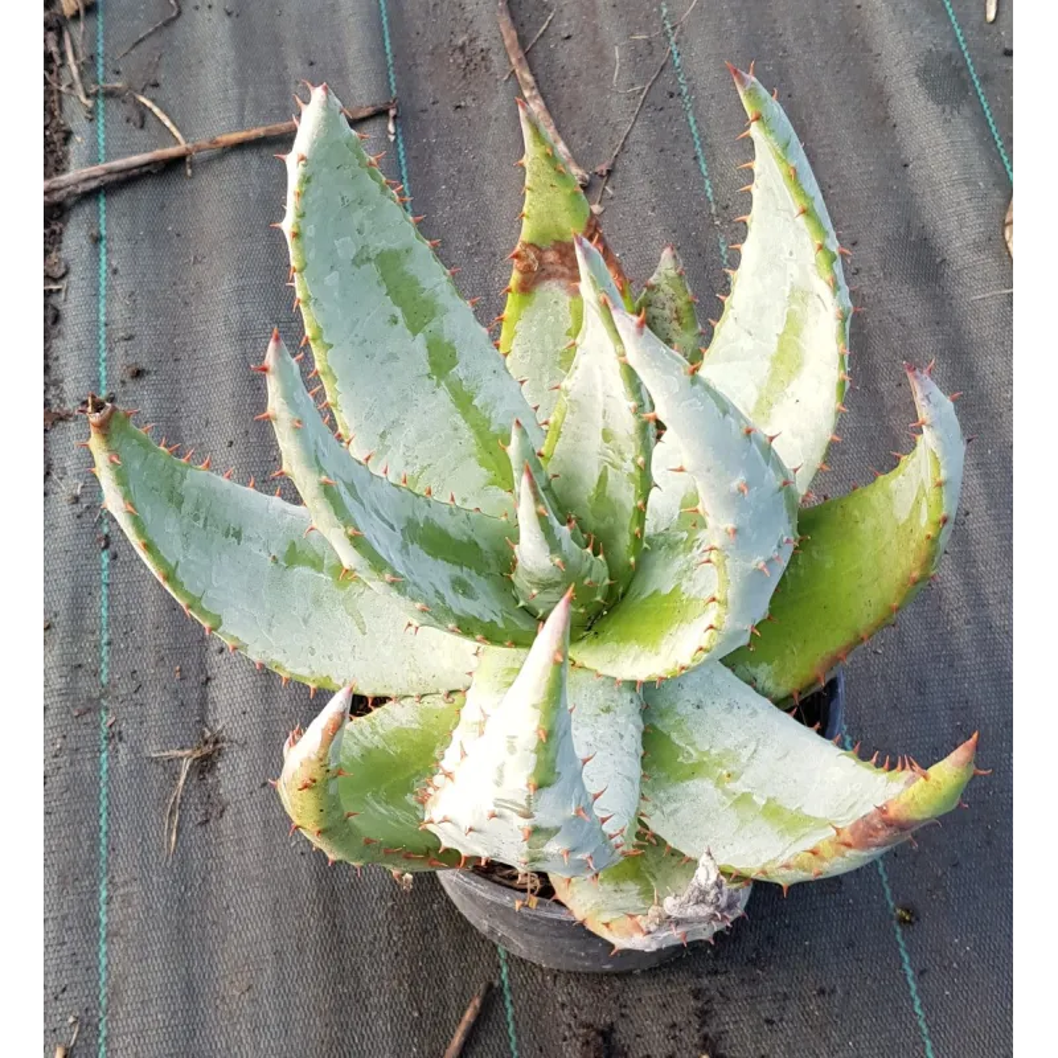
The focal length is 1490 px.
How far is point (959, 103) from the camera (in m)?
0.948
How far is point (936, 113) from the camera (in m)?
0.948
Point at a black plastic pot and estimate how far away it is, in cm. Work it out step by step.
Position in the image: (557, 921)
Opposite edges: (501, 944), (843, 714)
Apparent size = √((843 - 501)² + (944 - 714)²) = 412 px
Actual size ≈ 18.7 cm
Depth = focal length · actual size / apparent size = 1490 · 18.7 / 412 = 67.6 cm
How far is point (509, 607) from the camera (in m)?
0.557
